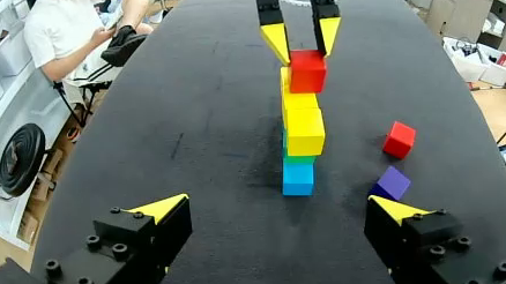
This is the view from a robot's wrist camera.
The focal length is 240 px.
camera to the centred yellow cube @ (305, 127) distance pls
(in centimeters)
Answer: About 20.1 cm.
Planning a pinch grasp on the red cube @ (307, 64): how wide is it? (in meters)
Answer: 0.030 m
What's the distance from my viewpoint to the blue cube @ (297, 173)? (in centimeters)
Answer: It's roughly 23.4 cm from the lens.
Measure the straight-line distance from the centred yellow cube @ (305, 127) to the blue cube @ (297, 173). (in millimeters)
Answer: That's roughly 58 mm.
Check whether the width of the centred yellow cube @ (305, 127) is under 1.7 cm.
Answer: no
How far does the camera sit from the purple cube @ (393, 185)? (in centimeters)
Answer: The camera is 22.4 cm from the purple cube @ (393, 185).
